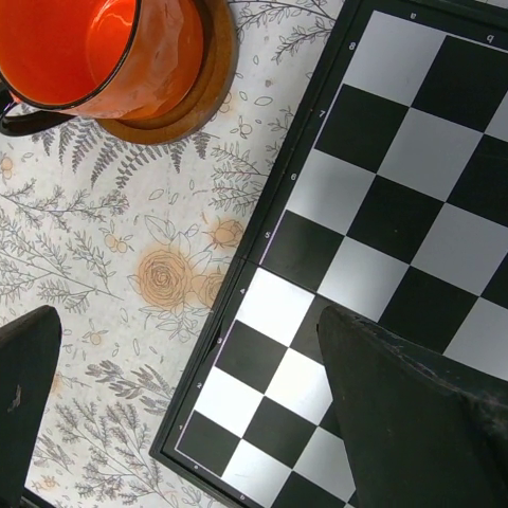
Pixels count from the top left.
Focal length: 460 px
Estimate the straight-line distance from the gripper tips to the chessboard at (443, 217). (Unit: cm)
15.3 centimetres
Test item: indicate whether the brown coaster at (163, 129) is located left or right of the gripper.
Left
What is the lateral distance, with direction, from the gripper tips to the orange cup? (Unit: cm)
6.0 centimetres left
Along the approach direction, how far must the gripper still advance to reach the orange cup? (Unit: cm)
20.0 centimetres
